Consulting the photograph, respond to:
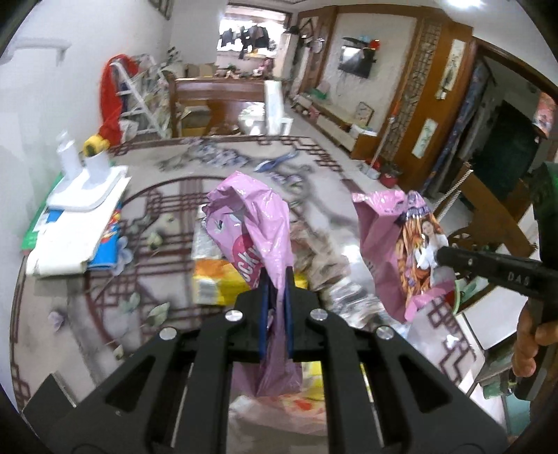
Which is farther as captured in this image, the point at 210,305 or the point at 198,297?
the point at 210,305

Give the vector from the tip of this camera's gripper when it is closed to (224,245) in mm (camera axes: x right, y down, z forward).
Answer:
(-32, -19, -2)

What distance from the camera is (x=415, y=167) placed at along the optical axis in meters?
2.058

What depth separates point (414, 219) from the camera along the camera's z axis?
179 mm

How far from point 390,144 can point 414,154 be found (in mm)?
363

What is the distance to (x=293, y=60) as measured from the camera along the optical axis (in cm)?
396.3

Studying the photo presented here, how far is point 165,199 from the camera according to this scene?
0.406m

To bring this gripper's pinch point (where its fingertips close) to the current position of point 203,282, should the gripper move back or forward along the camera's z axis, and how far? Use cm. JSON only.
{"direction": "forward", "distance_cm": 8.6}

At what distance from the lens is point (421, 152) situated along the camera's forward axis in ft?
6.414

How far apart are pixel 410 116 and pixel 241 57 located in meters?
4.560

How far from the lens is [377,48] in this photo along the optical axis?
2043 mm

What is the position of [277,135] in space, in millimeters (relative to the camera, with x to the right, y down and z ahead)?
(-1, -302, 736)

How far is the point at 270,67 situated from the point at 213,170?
525.8cm

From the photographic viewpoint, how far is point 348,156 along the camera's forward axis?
2.629 meters

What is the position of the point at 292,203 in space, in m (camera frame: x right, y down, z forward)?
(0.034, -0.034, 0.470)

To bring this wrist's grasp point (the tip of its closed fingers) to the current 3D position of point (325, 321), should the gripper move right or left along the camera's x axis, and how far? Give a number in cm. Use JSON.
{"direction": "right", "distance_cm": 1.8}

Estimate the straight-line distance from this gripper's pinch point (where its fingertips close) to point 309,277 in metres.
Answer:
0.164

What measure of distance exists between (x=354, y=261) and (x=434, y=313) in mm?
213

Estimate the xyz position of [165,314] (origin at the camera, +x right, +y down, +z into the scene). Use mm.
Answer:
(-156, 133, 248)

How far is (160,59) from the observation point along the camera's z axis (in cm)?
178.4

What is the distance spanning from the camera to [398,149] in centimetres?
220.3

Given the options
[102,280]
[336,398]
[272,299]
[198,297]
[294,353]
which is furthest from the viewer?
[102,280]

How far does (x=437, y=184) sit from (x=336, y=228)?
8.475 ft

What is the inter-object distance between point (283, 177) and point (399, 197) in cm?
37.7

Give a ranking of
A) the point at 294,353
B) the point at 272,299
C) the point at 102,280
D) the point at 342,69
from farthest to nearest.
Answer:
the point at 342,69 > the point at 102,280 > the point at 272,299 > the point at 294,353

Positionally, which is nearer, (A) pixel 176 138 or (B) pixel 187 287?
(B) pixel 187 287

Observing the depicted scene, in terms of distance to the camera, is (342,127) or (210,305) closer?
(210,305)
